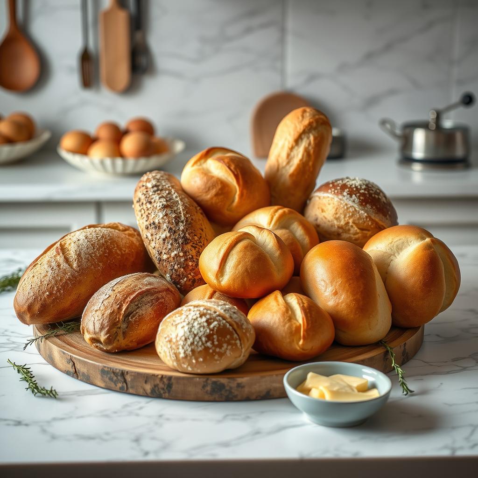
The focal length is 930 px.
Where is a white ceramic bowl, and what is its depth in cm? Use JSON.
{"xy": [122, 161], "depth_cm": 180.1}
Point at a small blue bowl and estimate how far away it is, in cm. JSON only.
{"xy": [334, 406], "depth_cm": 78.3}
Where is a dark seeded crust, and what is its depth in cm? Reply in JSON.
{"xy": [172, 228], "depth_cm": 100.8}
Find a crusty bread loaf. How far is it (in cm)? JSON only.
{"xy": [77, 271], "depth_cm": 96.1}
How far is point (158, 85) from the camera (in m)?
2.155
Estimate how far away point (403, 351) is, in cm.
91.6
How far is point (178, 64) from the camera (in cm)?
213.8
